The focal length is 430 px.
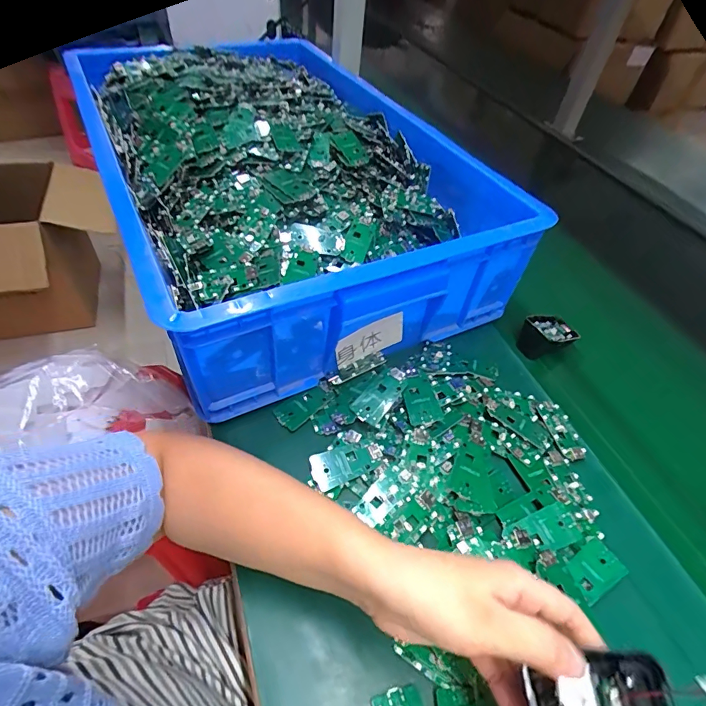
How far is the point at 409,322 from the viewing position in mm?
460

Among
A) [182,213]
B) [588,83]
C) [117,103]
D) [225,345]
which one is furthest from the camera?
[588,83]

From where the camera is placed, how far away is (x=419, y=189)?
0.566 meters

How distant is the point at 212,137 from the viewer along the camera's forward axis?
564mm

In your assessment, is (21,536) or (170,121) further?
(170,121)

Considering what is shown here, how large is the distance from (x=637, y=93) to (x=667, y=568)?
223.7cm

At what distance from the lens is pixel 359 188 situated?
1.847ft

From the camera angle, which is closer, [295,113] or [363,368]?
[363,368]

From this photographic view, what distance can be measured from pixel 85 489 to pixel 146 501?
4.2 centimetres

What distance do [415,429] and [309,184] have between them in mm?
334

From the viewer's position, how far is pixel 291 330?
14.43 inches

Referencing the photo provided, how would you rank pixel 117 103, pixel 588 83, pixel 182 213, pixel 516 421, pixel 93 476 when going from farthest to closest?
pixel 588 83 → pixel 117 103 → pixel 182 213 → pixel 516 421 → pixel 93 476

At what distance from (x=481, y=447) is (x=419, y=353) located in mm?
128

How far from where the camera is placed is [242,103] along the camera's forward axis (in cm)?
60.1

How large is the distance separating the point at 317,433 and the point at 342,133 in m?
0.424

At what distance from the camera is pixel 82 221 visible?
1267mm

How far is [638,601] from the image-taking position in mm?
367

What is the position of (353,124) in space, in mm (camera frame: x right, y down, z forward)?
(0, -326, 610)

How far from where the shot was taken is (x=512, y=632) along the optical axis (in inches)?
8.21

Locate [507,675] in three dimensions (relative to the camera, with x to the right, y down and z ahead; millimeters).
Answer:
(86, 179, 237)

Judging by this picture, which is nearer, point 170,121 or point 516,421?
point 516,421

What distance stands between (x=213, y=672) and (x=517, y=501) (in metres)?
0.324

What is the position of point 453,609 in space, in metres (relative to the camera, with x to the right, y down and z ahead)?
(0.050, 0.128, 0.213)
